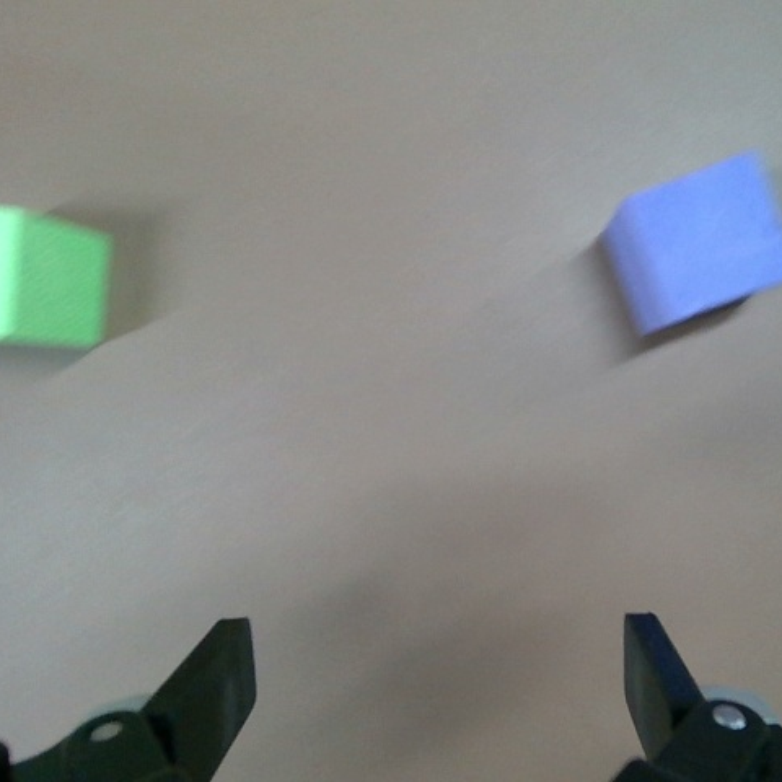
Input: If the gripper were directly over the light blue block at (698, 243) but should be over the green block at (31, 269), which way should it shift to correct the error, right or left?
Output: left
Input: A list of the two items meant to run from right to left was accidentally written left to right. Which item heads that mistaken list, the light blue block at (698, 243) or the green block at (31, 269)?
Output: the green block
